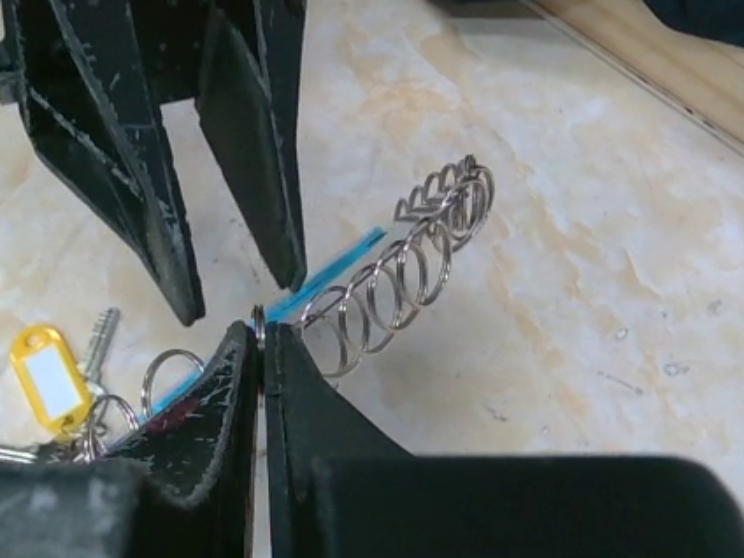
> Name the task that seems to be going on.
Handling a chain of metal rings
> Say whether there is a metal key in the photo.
Yes, there is a metal key at the left side of the photo.
> How far does the TCP still need to travel forward to reach the level of the yellow tag at pixel (44, 374) (inches)? Answer in a sentence.
For the fingertips to be even with the yellow tag at pixel (44, 374), the arm must advance 2.3in.
> L/R offset to the yellow tag at pixel (44, 374) from the tips (inches)? Answer in a sentence.
Taken left-right from the claw, the yellow tag at pixel (44, 374) is located 3.7in to the left.
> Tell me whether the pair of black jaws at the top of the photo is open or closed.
The pair of black jaws at the top is open.
